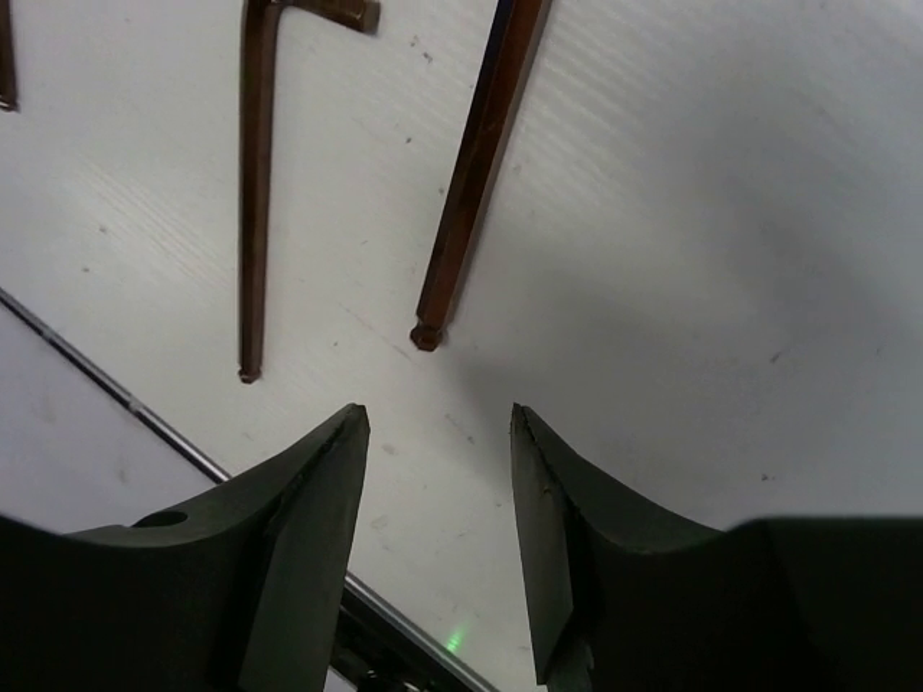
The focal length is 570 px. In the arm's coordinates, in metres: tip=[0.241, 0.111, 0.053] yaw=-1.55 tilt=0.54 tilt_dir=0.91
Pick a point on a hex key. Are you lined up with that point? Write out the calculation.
Hex key: pixel (517, 28)
Going straight down, the gripper lands at: (500, 341)
Gap right in the image ≈ 0.004 m
Gap up in the image ≈ 0.089 m
Image right, in the arm's axes = (cos(yaw), sin(yaw)) = (cos(-1.55), sin(-1.55)) = (0.021, -1.000)
Image up, in the arm's axes = (-sin(yaw), cos(yaw)) = (1.000, 0.021)
Move = gap right × image right + gap up × image up = 0.004 × (0.021, -1.000) + 0.089 × (1.000, 0.021) = (0.089, -0.002) m
New position = tip + move = (0.241, 0.111) + (0.089, -0.002) = (0.330, 0.109) m
Distance to move = √(0.089² + (-0.002)²) = 0.089 m
Lined up (within 0.02 m)? 0.089 ≥ 0.02, so no
